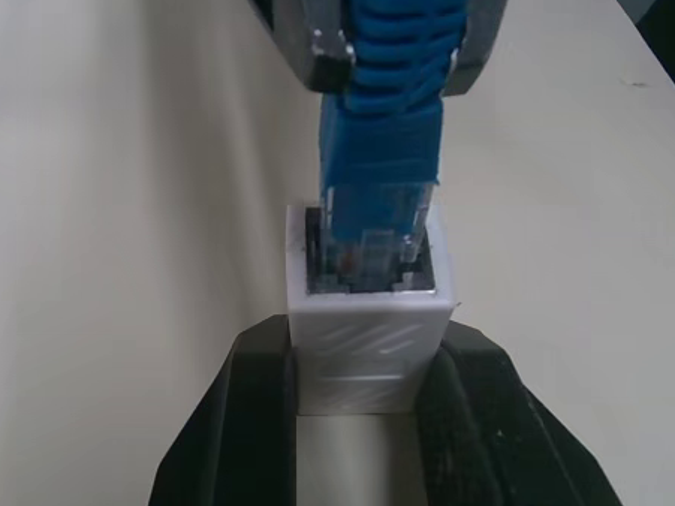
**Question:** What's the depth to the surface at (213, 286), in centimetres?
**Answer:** 11.1 cm

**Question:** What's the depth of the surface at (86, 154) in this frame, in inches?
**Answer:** 5.2 in

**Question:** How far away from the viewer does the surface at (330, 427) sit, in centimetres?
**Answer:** 9.5 cm

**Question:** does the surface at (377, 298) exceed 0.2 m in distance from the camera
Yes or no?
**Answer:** no

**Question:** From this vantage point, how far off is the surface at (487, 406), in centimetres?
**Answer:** 7.0 cm

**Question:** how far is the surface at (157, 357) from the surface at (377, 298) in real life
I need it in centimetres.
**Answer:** 4.9 cm

